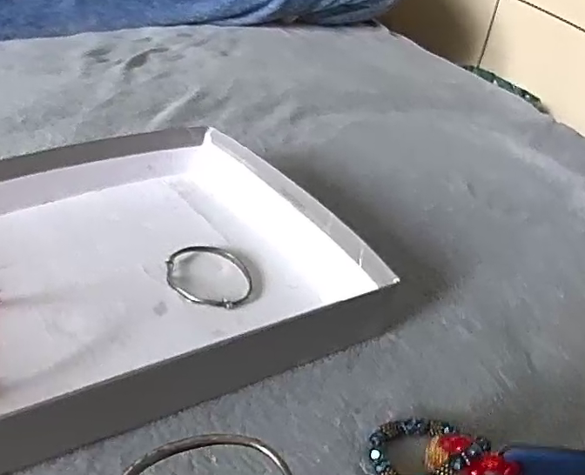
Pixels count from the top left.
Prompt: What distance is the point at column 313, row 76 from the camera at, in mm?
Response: 695 millimetres

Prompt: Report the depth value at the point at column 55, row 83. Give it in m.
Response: 0.515 metres

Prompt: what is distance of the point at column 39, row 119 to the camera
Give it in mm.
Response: 438 millimetres

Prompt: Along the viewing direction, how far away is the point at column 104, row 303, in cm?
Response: 25.4 centimetres

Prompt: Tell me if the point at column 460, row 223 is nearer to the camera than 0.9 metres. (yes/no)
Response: Yes

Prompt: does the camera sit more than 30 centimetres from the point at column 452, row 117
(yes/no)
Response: Yes

